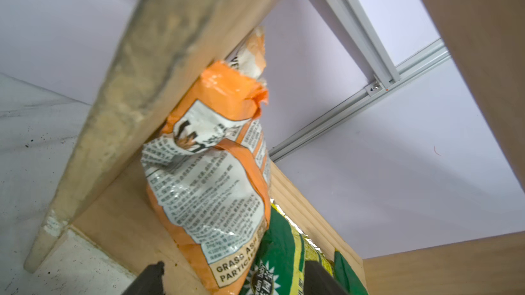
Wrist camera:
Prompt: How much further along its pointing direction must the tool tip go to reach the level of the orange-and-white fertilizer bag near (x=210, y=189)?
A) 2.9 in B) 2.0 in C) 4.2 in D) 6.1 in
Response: B

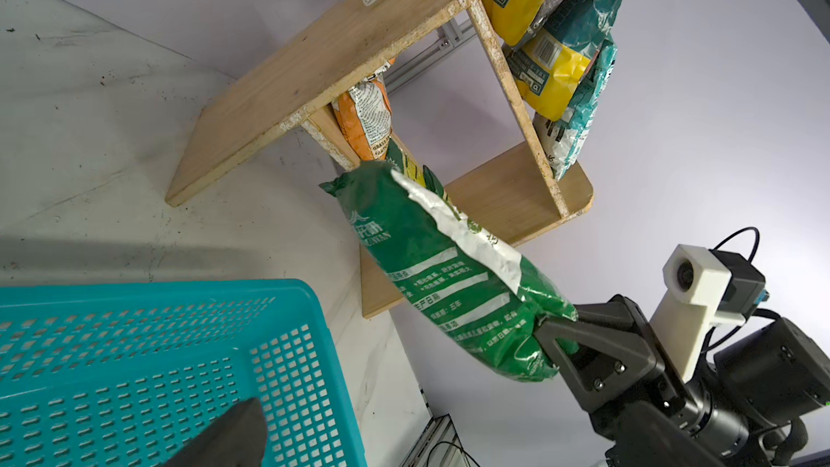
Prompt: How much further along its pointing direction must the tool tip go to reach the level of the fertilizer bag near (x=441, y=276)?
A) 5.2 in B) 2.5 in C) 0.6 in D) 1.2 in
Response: A

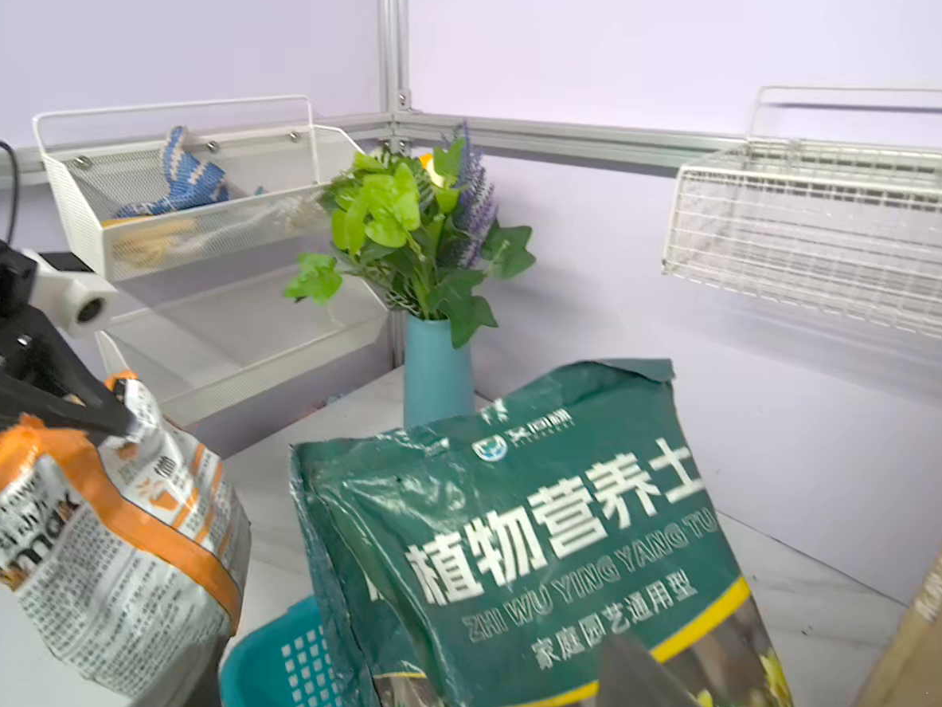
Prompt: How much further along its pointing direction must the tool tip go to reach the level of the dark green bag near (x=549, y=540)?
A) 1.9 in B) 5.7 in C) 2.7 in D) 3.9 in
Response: B

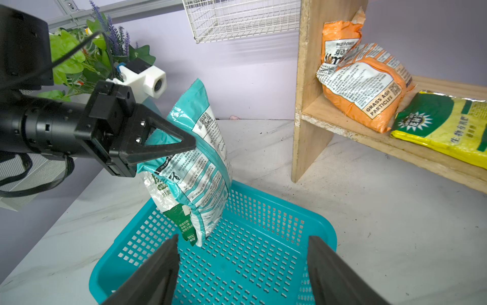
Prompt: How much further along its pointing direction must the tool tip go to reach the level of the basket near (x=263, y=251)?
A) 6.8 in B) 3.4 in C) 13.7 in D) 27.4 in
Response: A

